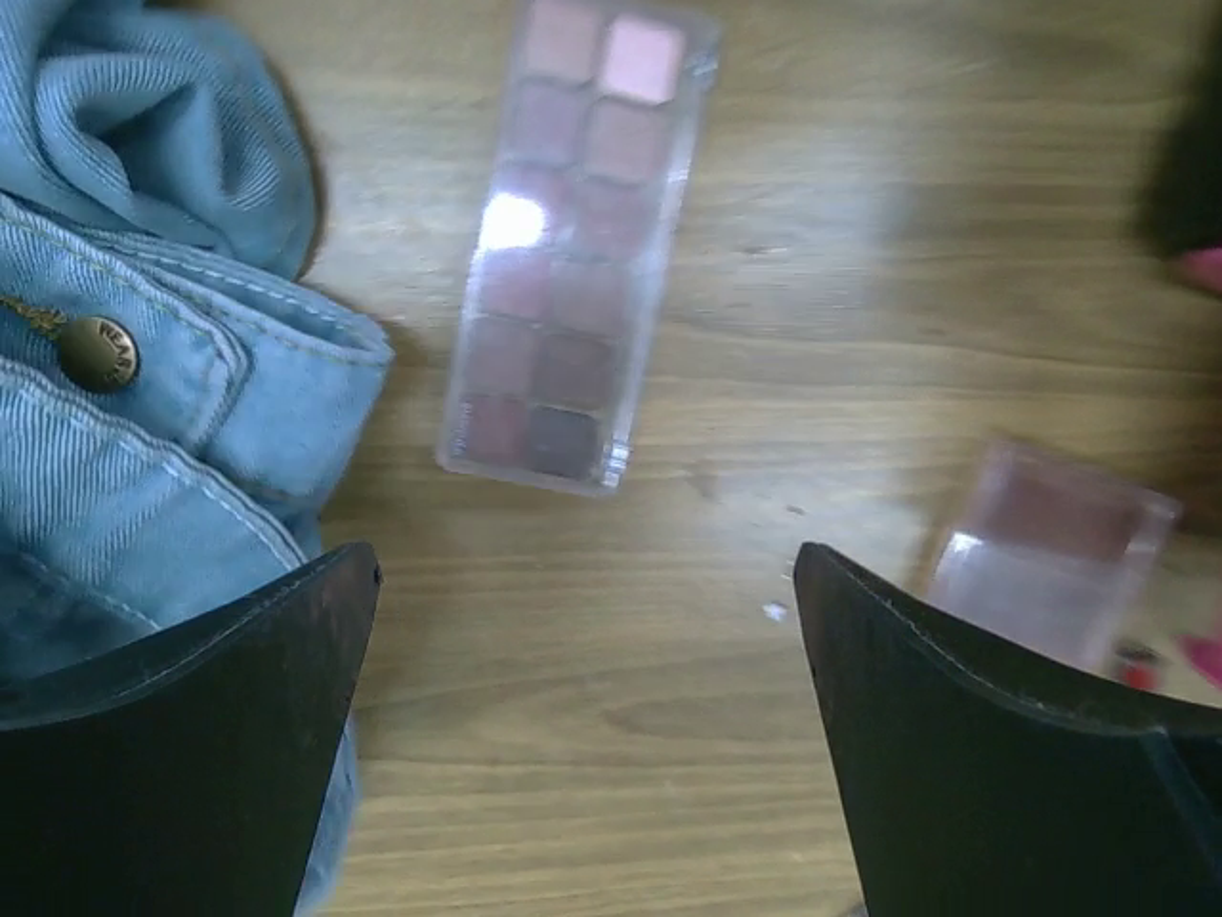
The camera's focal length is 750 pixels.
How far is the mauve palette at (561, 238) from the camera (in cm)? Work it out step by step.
Actual size ≈ 5.2 cm
Edges: (481, 223), (667, 259)
Size in pixels = √((667 − 481)² + (259 − 223)²) = 189 px
Depth = focal length × actual size / size in pixels = 750 × 5.2 / 189 = 20.6 cm
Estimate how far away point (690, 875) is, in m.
0.260
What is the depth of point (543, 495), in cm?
22.5
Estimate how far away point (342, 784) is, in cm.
17.5
